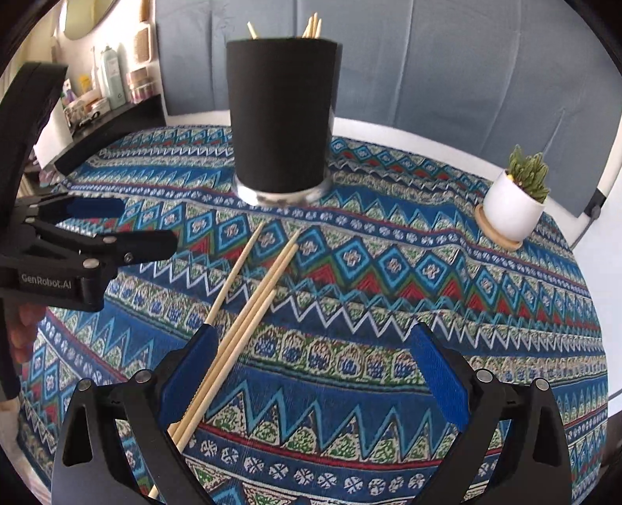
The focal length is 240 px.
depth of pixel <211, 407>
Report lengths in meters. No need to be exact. 0.12 m.
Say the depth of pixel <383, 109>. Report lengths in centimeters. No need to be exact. Close to 39 cm.
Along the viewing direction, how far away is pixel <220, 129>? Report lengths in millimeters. Around 373 mm.
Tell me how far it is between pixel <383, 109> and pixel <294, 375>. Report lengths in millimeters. Around 461 mm, point to point.
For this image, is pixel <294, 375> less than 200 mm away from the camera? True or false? true
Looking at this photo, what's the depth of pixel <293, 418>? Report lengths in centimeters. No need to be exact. Looks like 12 cm.
